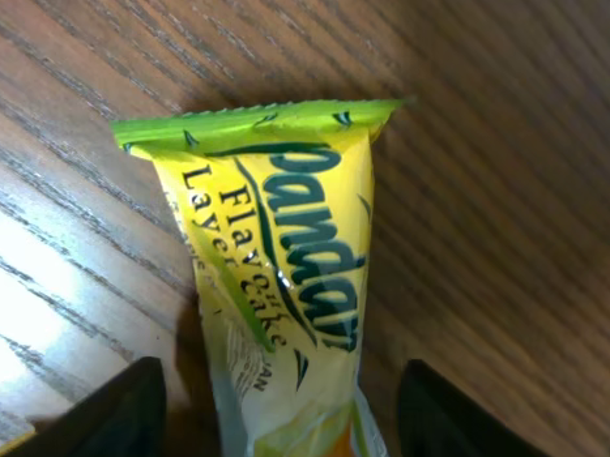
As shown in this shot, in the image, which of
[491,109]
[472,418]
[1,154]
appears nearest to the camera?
[472,418]

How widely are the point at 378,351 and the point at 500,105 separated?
0.071 meters

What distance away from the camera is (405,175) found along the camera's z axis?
4.23 inches

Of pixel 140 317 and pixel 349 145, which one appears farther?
pixel 140 317

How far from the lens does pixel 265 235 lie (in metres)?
0.073

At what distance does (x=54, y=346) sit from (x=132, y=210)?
3.9 cm

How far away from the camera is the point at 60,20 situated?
86 millimetres

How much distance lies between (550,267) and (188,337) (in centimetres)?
9.9

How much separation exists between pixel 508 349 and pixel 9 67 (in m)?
0.143

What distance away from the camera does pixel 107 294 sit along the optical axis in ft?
0.322

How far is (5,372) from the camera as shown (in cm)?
9.7

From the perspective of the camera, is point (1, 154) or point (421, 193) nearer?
point (1, 154)

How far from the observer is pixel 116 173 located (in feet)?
0.308

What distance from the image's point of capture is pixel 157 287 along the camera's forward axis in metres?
0.100

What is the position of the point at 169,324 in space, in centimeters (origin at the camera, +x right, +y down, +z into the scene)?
(-3.4, 2.4, 10.3)

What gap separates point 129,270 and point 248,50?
5.8cm

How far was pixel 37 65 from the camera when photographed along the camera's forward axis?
0.086m

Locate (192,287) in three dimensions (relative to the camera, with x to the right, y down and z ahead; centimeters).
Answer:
(-2.7, 1.4, 10.2)

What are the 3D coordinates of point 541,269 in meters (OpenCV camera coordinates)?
(0.065, 0.011, 0.120)

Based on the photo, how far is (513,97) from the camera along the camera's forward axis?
0.358ft

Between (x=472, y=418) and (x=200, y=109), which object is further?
(x=200, y=109)

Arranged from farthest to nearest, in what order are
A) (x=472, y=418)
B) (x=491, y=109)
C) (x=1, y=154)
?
(x=491, y=109)
(x=1, y=154)
(x=472, y=418)

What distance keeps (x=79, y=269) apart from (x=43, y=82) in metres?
0.042
